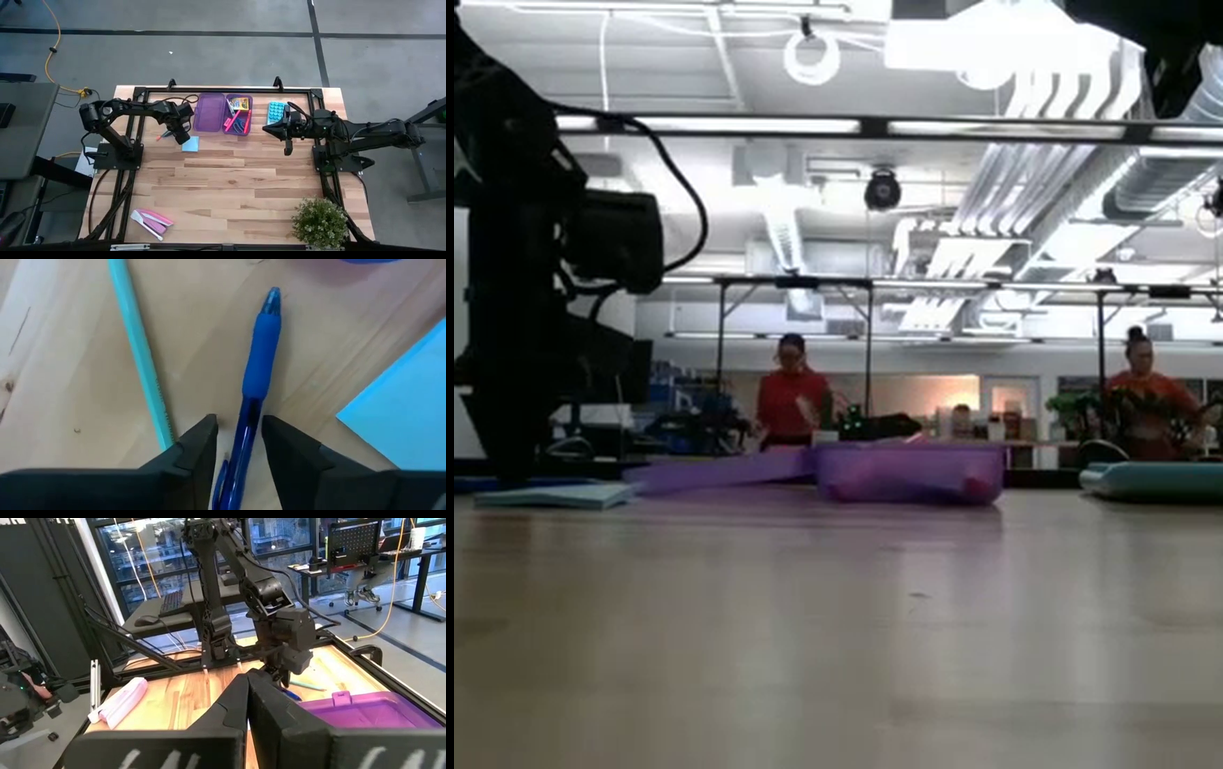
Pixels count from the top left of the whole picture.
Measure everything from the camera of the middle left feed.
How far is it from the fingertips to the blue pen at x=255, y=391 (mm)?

26 mm

